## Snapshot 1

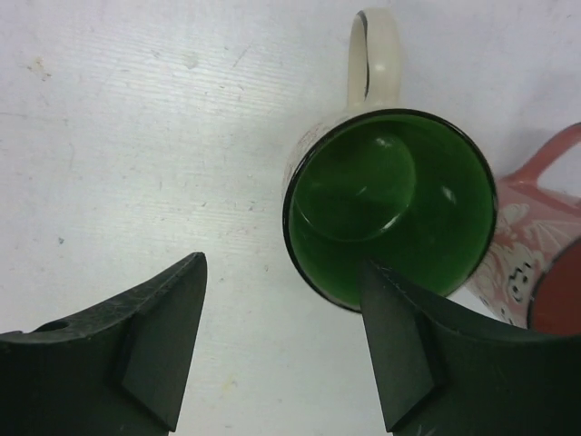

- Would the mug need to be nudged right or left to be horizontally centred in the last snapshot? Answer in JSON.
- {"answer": "left"}
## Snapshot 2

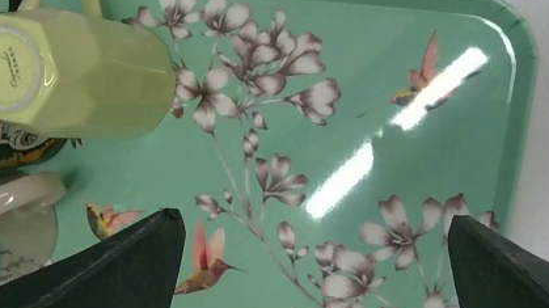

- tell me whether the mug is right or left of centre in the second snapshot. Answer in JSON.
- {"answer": "left"}
